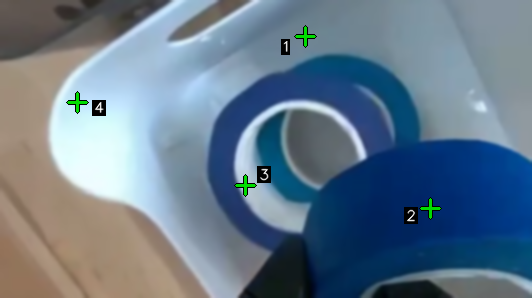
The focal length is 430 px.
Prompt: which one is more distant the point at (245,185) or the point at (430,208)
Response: point at (245,185)

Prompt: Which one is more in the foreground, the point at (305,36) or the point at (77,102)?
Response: point at (77,102)

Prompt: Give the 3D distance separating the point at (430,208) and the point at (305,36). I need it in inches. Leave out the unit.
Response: 4.5

